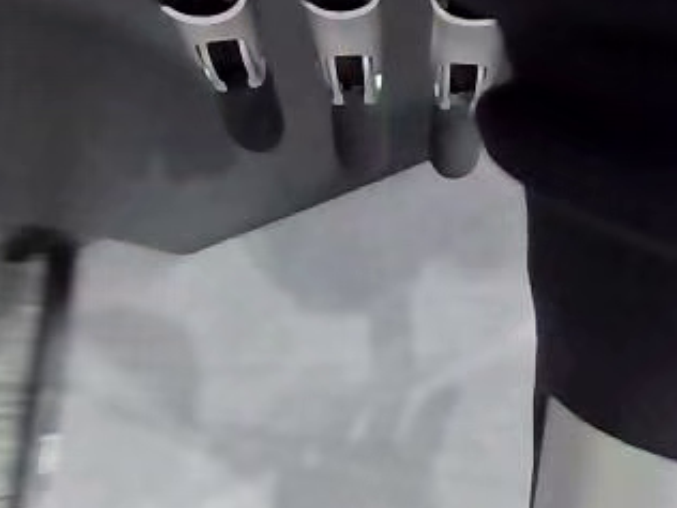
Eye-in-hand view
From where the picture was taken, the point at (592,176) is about 6.2 centimetres away.
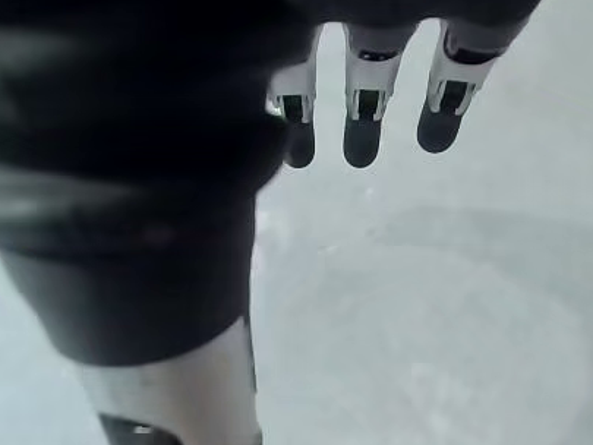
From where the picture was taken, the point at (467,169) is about 25.6 centimetres away.
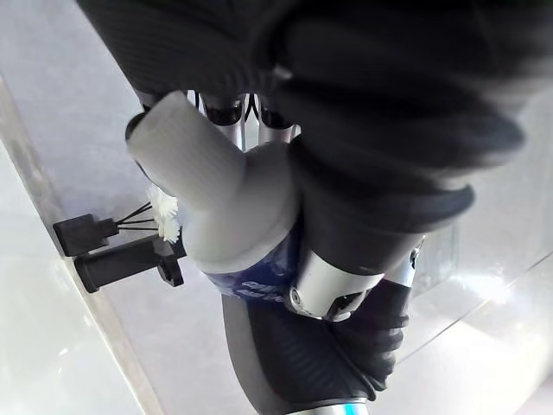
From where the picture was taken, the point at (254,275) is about 9.3 centimetres away.
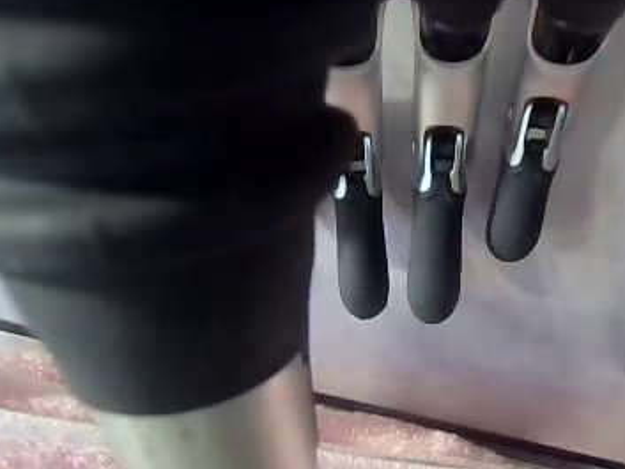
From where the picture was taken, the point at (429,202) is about 12.7 centimetres away.
